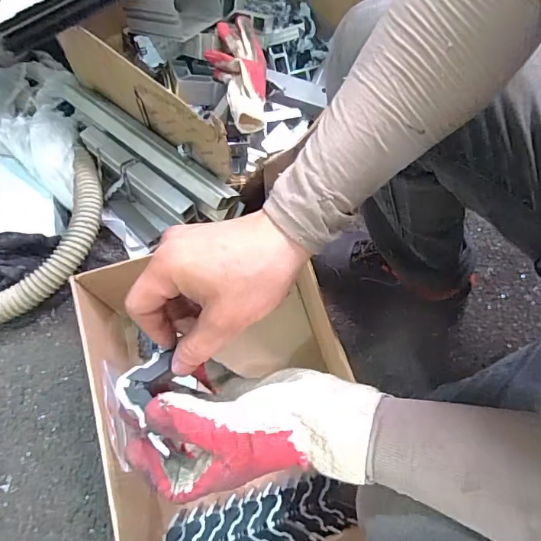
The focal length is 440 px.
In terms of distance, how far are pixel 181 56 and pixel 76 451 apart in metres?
0.72

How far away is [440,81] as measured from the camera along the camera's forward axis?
26.1cm

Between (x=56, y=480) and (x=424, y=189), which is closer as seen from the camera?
(x=424, y=189)

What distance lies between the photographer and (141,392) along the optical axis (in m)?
0.31

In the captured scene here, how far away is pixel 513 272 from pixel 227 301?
0.68 meters

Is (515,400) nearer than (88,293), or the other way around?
(515,400)

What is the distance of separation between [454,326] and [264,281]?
573 millimetres

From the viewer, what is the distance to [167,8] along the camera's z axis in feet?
2.44

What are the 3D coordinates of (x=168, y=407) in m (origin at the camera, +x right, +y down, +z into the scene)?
(-0.066, 0.089, 0.292)

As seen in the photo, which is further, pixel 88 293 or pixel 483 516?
pixel 88 293

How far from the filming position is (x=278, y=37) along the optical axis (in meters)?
0.83

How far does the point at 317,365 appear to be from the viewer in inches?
27.97

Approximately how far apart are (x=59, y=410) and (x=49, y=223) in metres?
0.63

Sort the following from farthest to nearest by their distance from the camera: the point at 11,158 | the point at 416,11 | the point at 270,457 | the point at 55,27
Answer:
the point at 11,158
the point at 55,27
the point at 270,457
the point at 416,11

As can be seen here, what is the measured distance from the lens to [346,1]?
32.11 inches

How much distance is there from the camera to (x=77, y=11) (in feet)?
2.15

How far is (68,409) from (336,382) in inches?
20.73

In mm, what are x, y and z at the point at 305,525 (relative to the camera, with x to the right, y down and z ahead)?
(47, 332, 575)

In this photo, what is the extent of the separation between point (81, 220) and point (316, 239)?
0.59 metres

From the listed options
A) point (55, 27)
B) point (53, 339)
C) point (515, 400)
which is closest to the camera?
point (515, 400)

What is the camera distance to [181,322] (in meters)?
0.32

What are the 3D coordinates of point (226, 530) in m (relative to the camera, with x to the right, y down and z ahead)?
(-0.052, 0.311, 0.533)

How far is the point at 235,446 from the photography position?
0.29 meters
